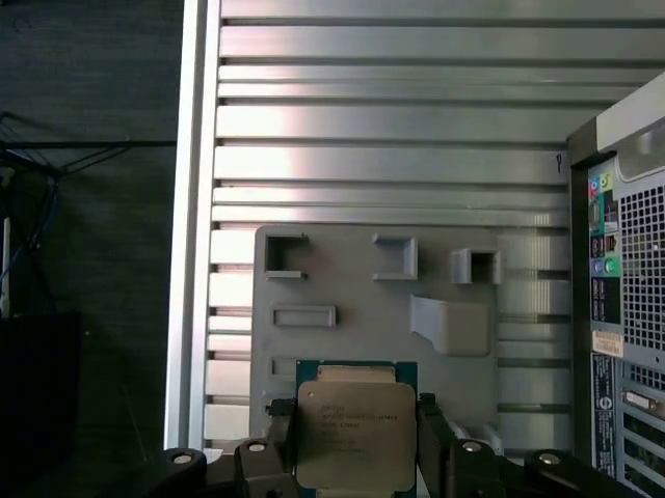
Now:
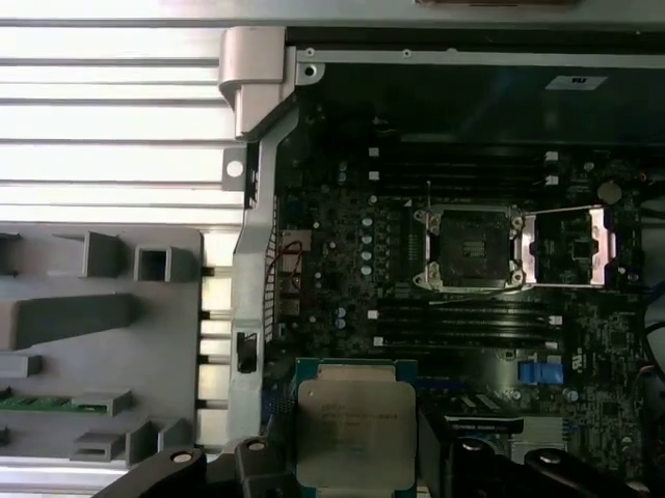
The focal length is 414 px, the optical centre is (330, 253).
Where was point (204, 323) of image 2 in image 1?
[504, 325]
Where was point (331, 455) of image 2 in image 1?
moved
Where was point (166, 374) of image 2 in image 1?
[468, 377]
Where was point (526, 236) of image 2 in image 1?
out of view
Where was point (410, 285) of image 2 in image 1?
out of view
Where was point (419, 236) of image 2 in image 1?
out of view
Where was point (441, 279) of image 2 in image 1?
out of view
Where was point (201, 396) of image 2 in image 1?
[503, 400]
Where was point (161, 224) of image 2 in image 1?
[450, 226]
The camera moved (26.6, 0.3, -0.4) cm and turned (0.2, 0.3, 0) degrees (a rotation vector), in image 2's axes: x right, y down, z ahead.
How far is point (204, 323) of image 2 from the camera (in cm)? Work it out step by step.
Match in image 1: (504, 325)
Lens distortion: small
With the camera's turn undone = (504, 325) rotated by (-0.2, -0.3, 0) degrees = (502, 326)
Shift in x = 502 - 204 = 298 px
Pixels from centre = 502 - 330 = 172 px
Depth = (focal length * move right - pixels from centre * move ahead) / shift = (414 * 26.6 - 172 * (-0.4)) / 298 = (11012.4 - (-68.8)) / 298 = 11081.2 / 298 = 37.2 cm
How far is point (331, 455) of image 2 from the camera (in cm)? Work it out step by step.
Match in image 1: it moved, so can't triangulate
Depth by eye ~ 14.7 cm
